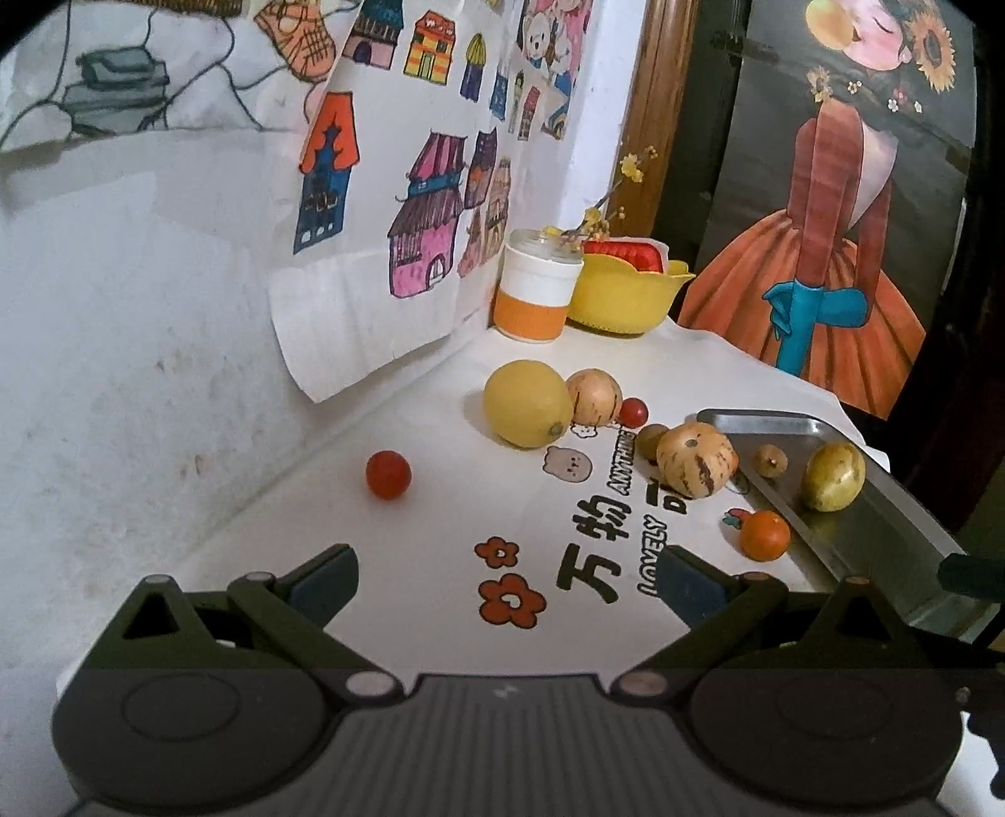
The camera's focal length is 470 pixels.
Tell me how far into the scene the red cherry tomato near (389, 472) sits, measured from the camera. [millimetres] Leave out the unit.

230

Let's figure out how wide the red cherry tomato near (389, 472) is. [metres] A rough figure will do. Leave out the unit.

0.02

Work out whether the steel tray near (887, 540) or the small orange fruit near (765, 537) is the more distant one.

steel tray

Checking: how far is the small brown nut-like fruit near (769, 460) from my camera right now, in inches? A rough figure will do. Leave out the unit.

13

